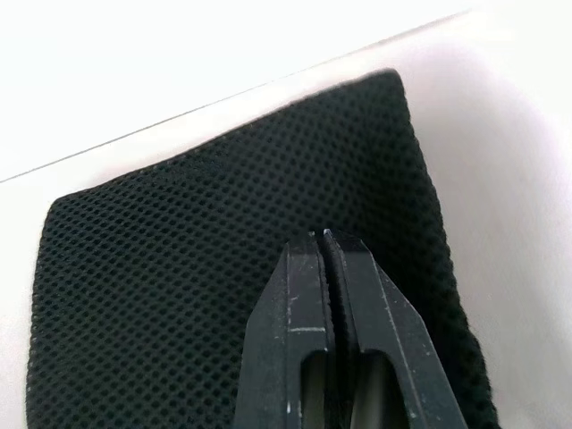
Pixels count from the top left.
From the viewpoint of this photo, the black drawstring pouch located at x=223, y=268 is 10.3 centimetres away.
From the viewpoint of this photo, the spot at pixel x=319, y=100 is 10.7 centimetres away.
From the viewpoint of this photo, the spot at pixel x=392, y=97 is 9.6 centimetres away.
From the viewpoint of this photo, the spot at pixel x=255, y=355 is 5.8 centimetres away.
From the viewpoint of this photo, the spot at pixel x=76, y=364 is 11.0 centimetres away.
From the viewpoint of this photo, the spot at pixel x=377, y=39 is 12.3 centimetres away.
